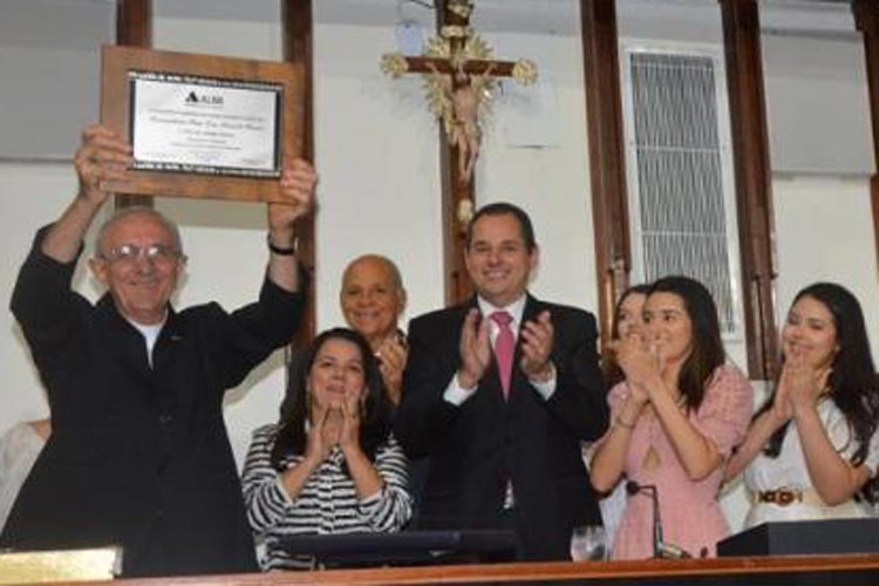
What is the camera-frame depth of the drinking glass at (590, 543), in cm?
255.5
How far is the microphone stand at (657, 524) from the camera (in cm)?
256.2
